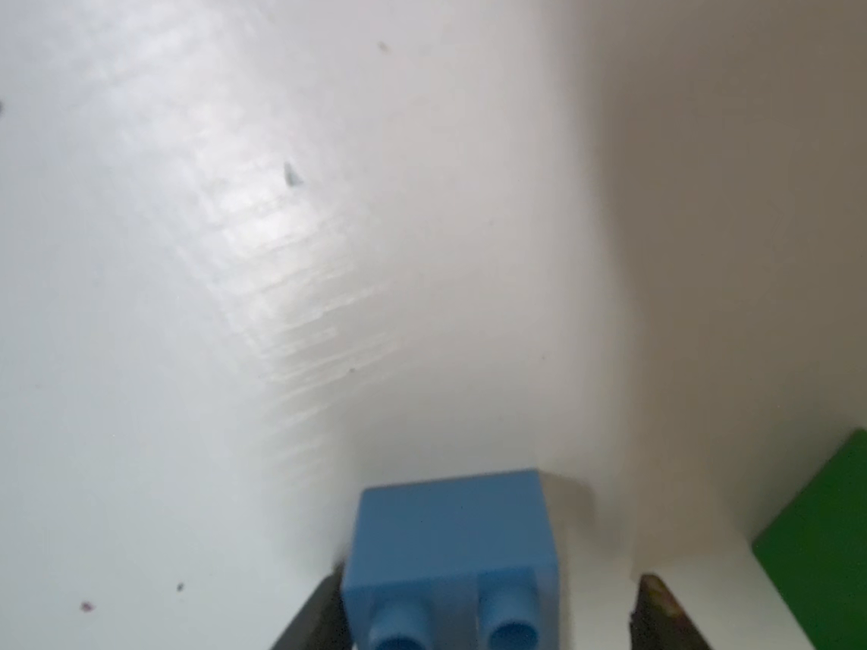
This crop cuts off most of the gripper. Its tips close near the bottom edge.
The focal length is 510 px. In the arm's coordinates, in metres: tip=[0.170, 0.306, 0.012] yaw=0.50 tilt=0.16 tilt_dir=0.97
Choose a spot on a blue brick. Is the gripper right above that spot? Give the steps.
Blue brick: at (454, 529)
Going straight down, the gripper lands at: (491, 613)
Offset right in the picture: about -0.007 m
Offset up in the picture: about 0.025 m
Picture right, in the arm's axes = (cos(yaw), sin(yaw)) = (cos(0.50), sin(0.50)) = (0.878, 0.479)
Picture up, in the arm's axes = (-sin(yaw), cos(yaw)) = (-0.479, 0.878)
Move = offset right * picture right + offset up * picture up = -0.007 * (0.878, 0.479) + 0.025 * (-0.479, 0.878) = (-0.018, 0.019) m
Goal = tip + move = (0.170, 0.306) + (-0.018, 0.019) = (0.152, 0.325) m
Distance to move = sqrt((-0.018)^2 + 0.019^2) = 0.026 m
Lined up (within 0.02 m)? 0.026 >= 0.02, so no
